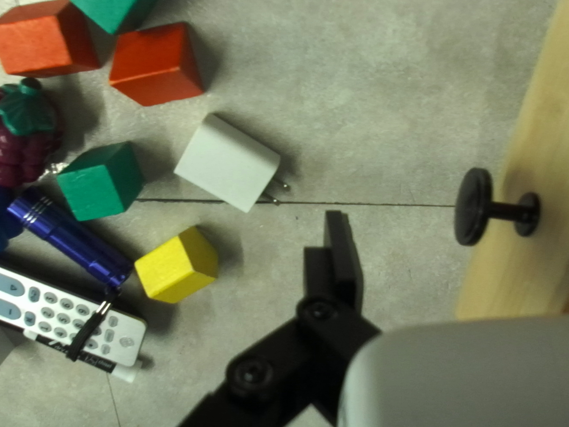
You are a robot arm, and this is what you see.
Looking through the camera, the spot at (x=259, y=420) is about 9cm away.
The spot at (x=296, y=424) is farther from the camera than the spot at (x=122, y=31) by 17cm.
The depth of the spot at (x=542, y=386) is 7cm.
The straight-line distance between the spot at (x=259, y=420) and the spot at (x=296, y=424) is 35cm.
